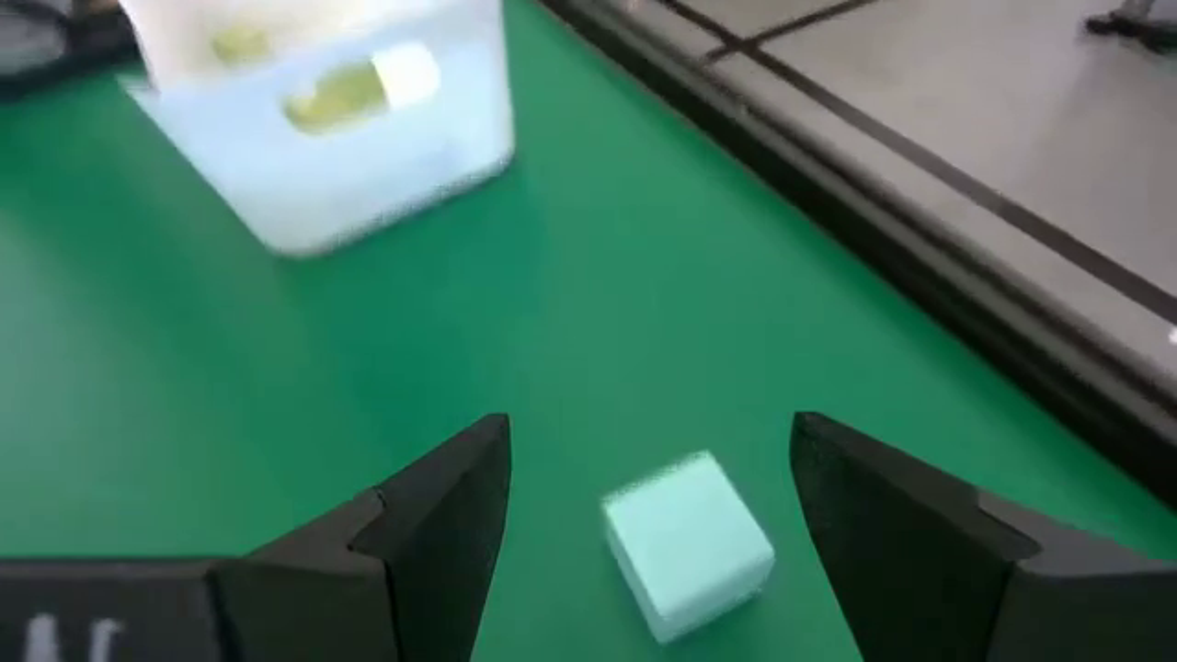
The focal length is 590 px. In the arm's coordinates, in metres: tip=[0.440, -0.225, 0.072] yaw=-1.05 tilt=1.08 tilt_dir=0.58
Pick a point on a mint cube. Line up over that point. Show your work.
Mint cube: at (686, 545)
Spot straight below the gripper: (653, 528)
Gap right in the picture ~ 0.008 m
Gap up in the picture ~ -0.004 m
Picture right, in the arm's axes = (cos(yaw), sin(yaw)) = (cos(-1.05), sin(-1.05)) = (0.498, -0.867)
Picture up, in the arm's axes = (-sin(yaw), cos(yaw)) = (0.867, 0.498)
Move = gap right * picture right + gap up * picture up = 0.008 * (0.498, -0.867) + (-0.004) * (0.867, 0.498) = (0.001, -0.009) m
Goal = tip + move = (0.440, -0.225) + (0.001, -0.009) = (0.441, -0.234) m
Length of the move = sqrt(0.001**2 + (-0.009)**2) = 0.009 m
Lined up before moving (within 0.02 m)? 0.009 < 0.02, so yes
